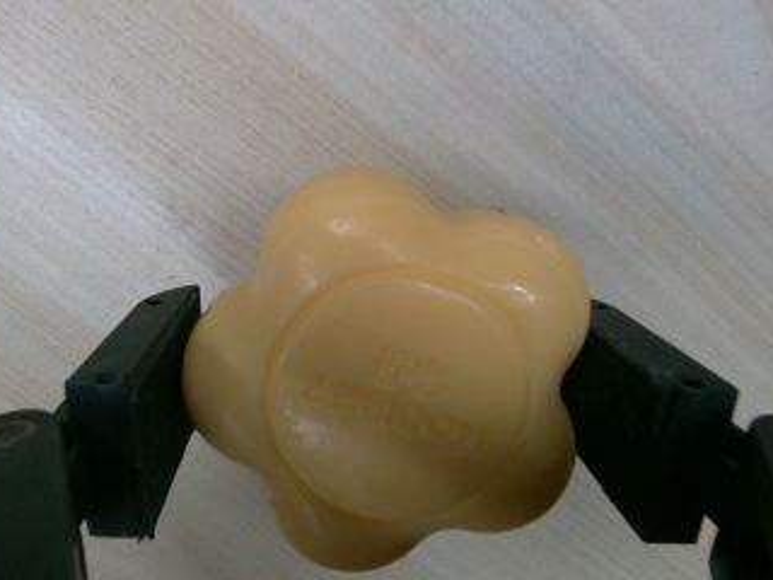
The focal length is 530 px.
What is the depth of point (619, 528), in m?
0.138
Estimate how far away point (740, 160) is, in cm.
11.4
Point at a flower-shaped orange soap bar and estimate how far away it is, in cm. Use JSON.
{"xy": [378, 358], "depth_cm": 7.0}
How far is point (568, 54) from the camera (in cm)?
11.1
